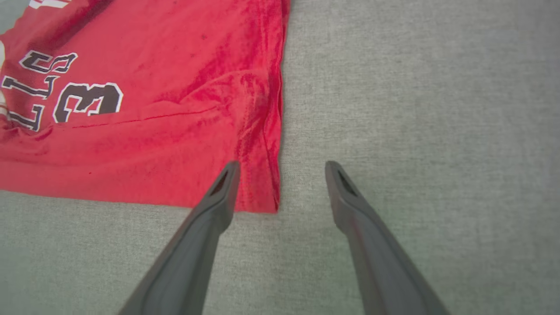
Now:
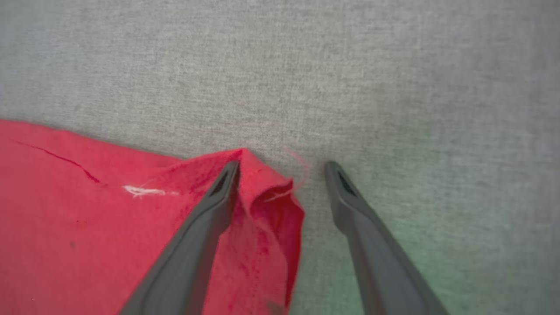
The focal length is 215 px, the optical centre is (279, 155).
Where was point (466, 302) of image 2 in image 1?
[402, 60]
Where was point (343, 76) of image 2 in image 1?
out of view
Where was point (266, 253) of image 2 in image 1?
[280, 58]
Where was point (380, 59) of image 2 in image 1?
out of view
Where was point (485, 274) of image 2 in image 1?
[408, 44]
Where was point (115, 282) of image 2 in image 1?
[183, 101]
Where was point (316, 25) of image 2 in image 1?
out of view
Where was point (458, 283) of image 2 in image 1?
[394, 51]
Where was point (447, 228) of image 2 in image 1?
[380, 27]
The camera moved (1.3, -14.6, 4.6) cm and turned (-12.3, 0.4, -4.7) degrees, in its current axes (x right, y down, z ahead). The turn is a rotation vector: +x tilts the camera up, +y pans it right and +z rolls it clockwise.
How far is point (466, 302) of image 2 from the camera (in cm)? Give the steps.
In image 1: (402, 60)
Lens distortion: too large to triangulate
Depth by eye ≈ 8.1 cm
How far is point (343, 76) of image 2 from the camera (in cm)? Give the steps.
In image 1: out of view, so can't triangulate
Depth by eye ≈ 9.6 cm
